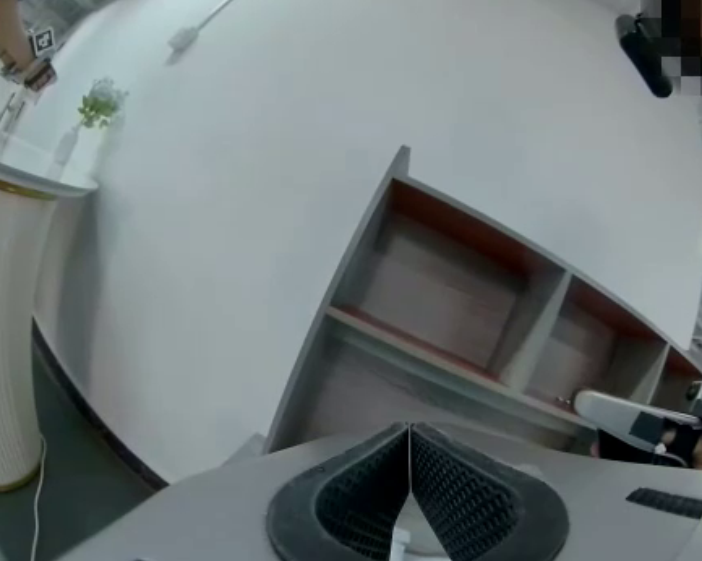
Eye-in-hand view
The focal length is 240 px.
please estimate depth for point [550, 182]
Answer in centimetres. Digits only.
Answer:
41.9
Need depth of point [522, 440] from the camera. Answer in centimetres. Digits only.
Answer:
37.2
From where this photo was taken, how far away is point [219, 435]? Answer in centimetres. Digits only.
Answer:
49.6
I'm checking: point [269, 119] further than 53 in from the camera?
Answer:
no
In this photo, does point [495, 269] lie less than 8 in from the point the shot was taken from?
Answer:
no
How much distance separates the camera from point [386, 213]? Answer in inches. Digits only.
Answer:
16.8
